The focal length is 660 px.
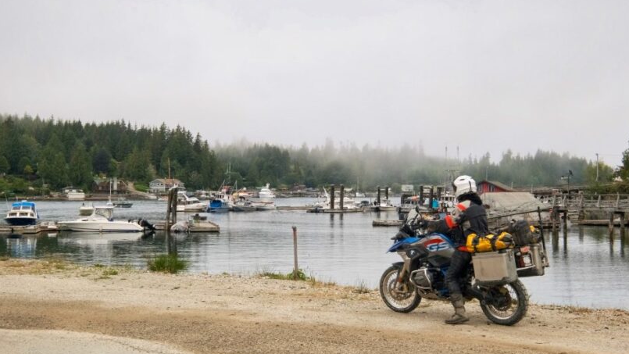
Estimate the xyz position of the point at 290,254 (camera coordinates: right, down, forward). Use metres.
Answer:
(-1.48, 4.74, 40.65)

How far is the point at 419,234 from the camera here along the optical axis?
9.82 m

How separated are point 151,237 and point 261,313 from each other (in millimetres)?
48794

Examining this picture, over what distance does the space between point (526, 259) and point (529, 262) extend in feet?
0.17

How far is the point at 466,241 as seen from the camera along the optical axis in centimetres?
896

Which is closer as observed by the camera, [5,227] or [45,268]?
[45,268]

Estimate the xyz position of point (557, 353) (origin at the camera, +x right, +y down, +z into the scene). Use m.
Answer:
(2.69, 1.95, 7.29)

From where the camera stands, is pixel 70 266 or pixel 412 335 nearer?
pixel 412 335

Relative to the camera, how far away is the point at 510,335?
27.3ft

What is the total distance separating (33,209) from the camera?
6445 centimetres

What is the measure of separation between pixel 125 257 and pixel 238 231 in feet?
90.0

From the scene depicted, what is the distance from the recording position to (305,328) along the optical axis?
8.61m

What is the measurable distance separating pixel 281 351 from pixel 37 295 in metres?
6.10

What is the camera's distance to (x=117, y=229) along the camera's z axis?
6005 centimetres

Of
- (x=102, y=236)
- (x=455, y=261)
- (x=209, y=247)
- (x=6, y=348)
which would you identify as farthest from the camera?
(x=102, y=236)

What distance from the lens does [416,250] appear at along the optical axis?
31.6ft

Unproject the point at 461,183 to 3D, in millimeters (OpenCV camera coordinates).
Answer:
(2059, 89, 9275)

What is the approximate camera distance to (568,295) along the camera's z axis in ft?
78.0

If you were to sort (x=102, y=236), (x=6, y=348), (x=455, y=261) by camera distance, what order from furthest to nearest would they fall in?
(x=102, y=236), (x=455, y=261), (x=6, y=348)

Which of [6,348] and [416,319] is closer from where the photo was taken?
[6,348]

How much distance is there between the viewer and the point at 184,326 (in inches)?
348

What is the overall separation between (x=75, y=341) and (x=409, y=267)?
4669 millimetres

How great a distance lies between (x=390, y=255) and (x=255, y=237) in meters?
20.0
